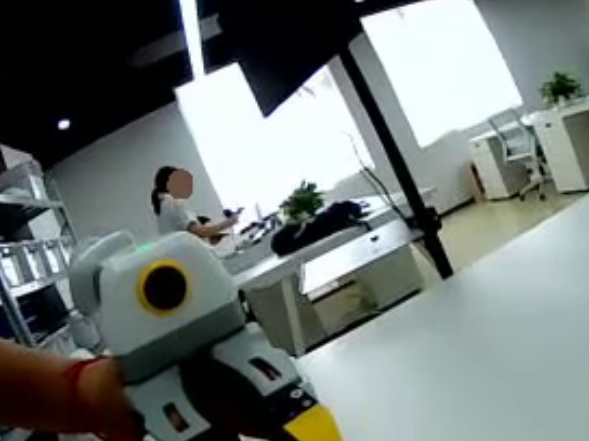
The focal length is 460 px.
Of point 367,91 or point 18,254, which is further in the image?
point 18,254

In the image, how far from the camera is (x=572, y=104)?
133.36 inches

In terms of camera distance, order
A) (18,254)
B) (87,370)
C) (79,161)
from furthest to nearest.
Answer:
(79,161) > (18,254) > (87,370)

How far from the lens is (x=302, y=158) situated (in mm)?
4836

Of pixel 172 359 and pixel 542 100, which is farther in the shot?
pixel 542 100

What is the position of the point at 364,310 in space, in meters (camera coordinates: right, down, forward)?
(0.508, 0.653, 3.247)

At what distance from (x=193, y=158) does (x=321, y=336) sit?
8.358ft

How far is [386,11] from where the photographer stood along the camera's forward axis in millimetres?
5043

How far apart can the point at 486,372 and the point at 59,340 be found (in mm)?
2512

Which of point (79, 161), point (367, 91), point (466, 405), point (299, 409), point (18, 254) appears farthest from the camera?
point (79, 161)

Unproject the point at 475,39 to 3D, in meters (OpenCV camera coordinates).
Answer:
(2.200, -2.313, 5.088)

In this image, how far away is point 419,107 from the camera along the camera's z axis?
5065 millimetres

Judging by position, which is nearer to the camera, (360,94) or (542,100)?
(360,94)

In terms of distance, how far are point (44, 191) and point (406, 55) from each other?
4.115 meters

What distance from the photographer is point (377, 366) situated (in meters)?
0.653

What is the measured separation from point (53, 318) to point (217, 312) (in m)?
3.045

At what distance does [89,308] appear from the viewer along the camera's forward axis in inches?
9.14

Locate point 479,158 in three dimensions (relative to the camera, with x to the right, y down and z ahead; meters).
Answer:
(2.048, -0.717, 4.776)

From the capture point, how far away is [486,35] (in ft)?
16.694

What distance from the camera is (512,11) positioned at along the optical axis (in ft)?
16.826

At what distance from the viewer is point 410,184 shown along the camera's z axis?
107.6cm

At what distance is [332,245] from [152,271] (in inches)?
83.36

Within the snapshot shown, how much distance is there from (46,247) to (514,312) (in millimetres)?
2820
